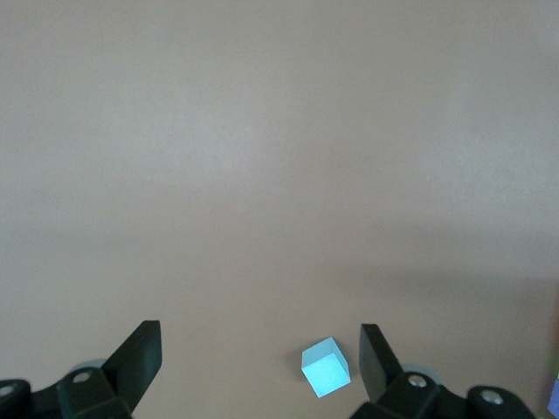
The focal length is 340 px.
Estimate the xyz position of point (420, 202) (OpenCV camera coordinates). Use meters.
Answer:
(0.234, -0.019, 0.572)

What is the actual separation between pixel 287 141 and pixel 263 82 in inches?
4.25

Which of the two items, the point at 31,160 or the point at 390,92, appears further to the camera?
the point at 31,160

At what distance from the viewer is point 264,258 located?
1.972 ft

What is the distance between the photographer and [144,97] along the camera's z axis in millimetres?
587

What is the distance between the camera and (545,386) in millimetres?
588

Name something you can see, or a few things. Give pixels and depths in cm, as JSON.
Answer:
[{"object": "light blue cube", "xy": [326, 368], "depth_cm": 55.4}]

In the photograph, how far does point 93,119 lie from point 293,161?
36.4cm

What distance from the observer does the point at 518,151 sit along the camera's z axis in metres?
0.553

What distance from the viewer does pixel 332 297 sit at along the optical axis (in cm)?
59.9

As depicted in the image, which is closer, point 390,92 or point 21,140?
point 390,92

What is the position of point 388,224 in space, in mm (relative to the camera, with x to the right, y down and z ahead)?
(182, 20, 580)

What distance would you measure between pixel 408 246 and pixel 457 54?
0.324 metres

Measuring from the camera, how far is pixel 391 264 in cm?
58.6

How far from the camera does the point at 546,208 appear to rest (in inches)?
21.98

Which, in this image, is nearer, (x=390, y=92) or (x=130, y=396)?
(x=130, y=396)

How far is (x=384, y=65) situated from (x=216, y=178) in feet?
1.117

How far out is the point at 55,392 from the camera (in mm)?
105
